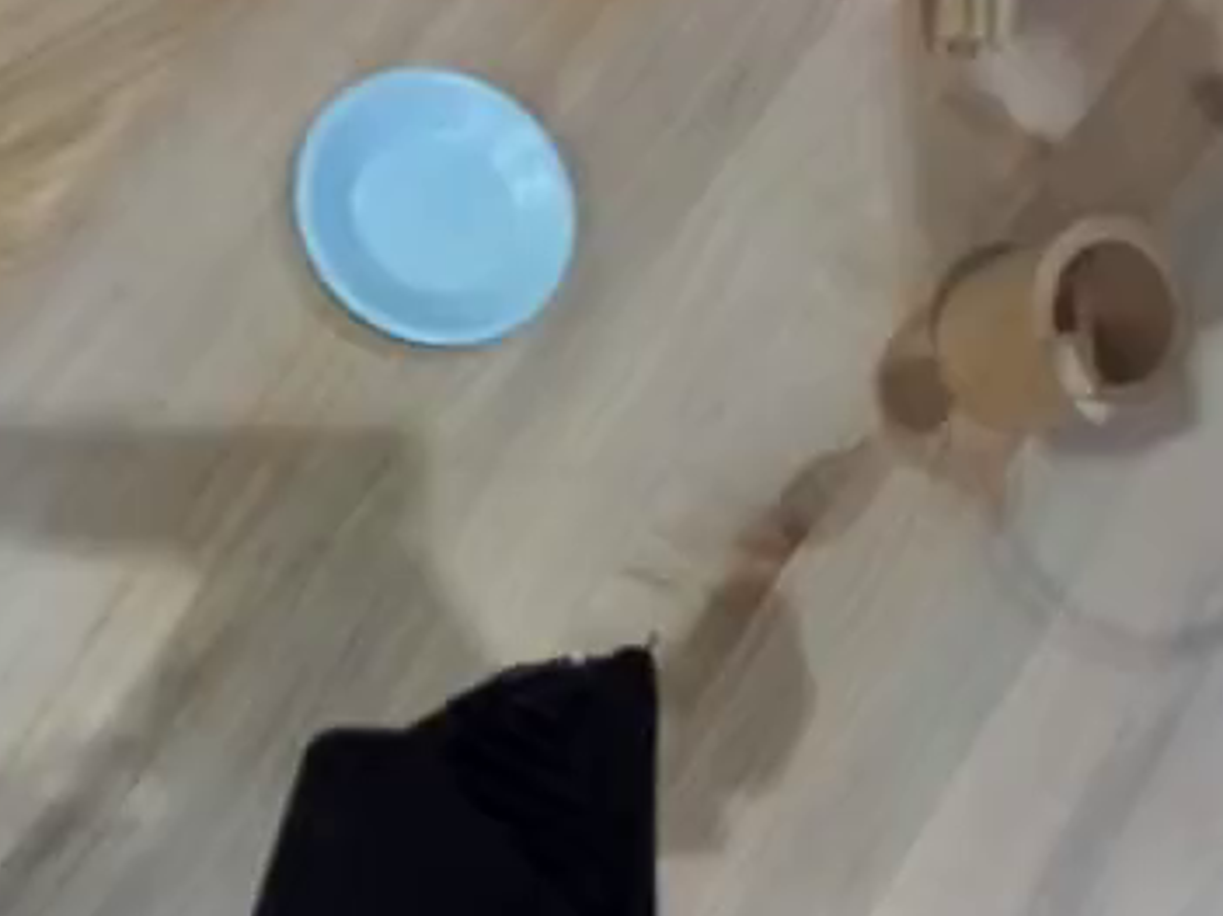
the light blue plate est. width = 8.1 centimetres
